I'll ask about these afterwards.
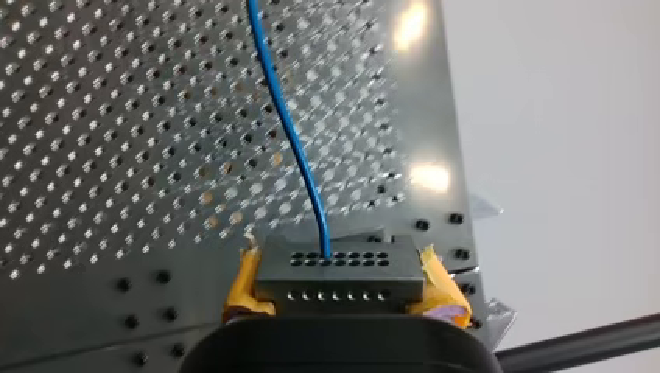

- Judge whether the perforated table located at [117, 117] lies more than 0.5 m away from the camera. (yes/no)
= No.
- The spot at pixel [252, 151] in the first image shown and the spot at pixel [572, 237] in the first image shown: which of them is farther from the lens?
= spot at pixel [572, 237] in the first image shown
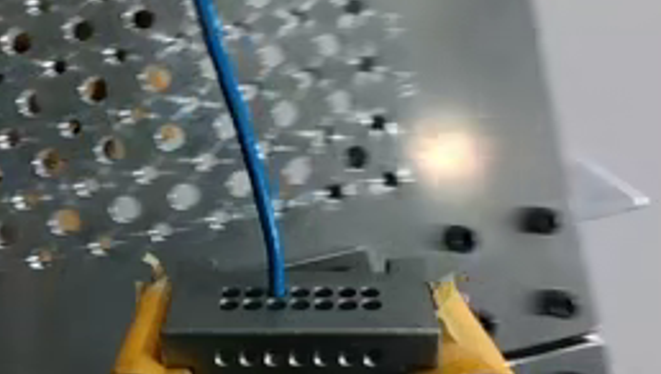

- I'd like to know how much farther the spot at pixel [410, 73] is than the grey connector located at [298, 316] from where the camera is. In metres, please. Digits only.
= 0.145
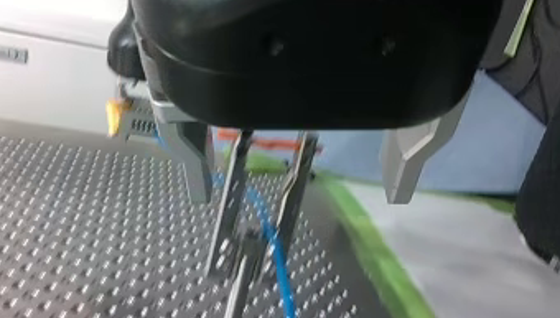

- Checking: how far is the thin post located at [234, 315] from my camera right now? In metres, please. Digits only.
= 0.206
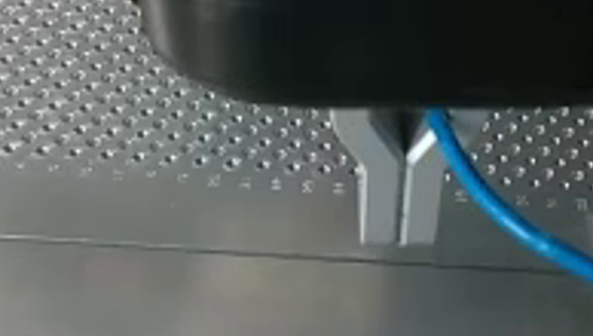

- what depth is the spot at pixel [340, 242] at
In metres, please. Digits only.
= 0.564
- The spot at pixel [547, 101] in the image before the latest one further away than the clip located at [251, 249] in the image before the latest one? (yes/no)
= Yes.
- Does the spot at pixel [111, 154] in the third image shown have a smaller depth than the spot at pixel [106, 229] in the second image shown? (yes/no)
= No.
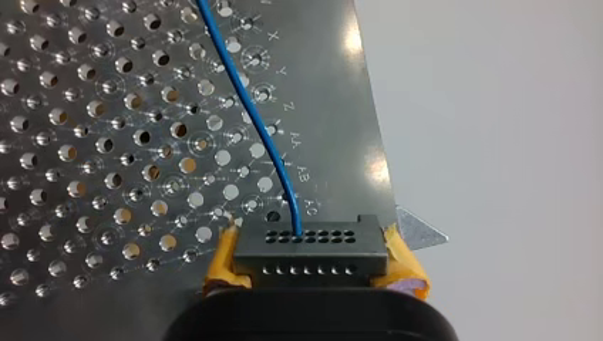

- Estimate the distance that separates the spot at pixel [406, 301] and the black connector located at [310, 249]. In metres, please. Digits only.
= 0.039
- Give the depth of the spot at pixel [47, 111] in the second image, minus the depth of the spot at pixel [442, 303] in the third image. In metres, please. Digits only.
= -0.189
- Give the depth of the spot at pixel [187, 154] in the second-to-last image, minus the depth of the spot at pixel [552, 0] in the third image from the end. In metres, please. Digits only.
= -0.414
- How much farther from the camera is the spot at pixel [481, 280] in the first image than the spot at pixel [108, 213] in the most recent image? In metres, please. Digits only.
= 0.162
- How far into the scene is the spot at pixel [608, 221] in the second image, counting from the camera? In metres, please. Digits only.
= 0.302
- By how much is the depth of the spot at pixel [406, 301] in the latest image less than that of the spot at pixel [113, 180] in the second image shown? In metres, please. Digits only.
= 0.164
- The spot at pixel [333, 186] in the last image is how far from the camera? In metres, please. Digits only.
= 0.249
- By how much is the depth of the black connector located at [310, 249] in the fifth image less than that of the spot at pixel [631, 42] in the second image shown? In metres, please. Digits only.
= 0.180
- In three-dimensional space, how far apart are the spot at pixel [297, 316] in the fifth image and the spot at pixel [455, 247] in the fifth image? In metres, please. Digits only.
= 0.222
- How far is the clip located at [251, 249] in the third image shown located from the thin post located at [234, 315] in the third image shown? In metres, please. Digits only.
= 0.031
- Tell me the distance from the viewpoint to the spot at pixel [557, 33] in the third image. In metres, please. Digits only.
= 0.999
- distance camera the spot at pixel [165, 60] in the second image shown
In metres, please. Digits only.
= 0.253
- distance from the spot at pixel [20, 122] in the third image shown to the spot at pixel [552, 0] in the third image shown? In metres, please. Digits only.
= 0.987
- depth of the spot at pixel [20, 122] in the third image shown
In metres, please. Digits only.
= 0.595
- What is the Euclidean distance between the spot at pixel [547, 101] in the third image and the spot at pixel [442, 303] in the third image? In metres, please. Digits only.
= 0.722
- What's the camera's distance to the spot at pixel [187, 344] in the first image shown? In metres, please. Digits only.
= 0.378
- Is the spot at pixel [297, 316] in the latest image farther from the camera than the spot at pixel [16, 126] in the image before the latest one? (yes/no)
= No.
